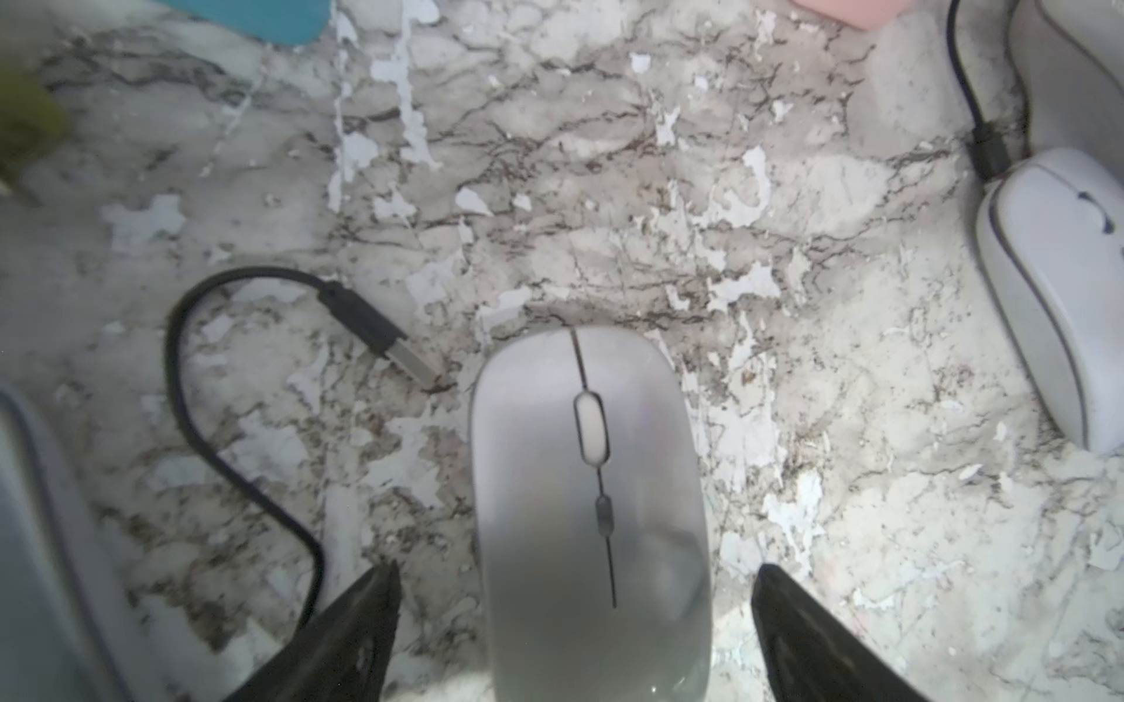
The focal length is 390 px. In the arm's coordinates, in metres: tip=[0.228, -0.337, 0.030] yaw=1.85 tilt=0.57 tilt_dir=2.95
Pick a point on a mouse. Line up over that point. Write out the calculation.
Mouse: pixel (587, 484)
Where the gripper would land: (567, 580)
Error right in the picture ≈ 0.004 m
Error up in the picture ≈ 0.023 m
Picture right, in the arm's axes = (cos(yaw), sin(yaw)) = (cos(1.85), sin(1.85)) = (-0.276, 0.961)
Picture up, in the arm's axes = (-sin(yaw), cos(yaw)) = (-0.961, -0.276)
Move = error right × picture right + error up × picture up = 0.004 × (-0.276, 0.961) + 0.023 × (-0.961, -0.276) = (-0.023, -0.003) m
Target = tip + move = (0.228, -0.337) + (-0.023, -0.003) = (0.205, -0.340) m
Length of the move = √((-0.023)² + (-0.003)²) = 0.023 m
Lined up before the move (within 0.02 m)? 0.023 ≥ 0.02, so no
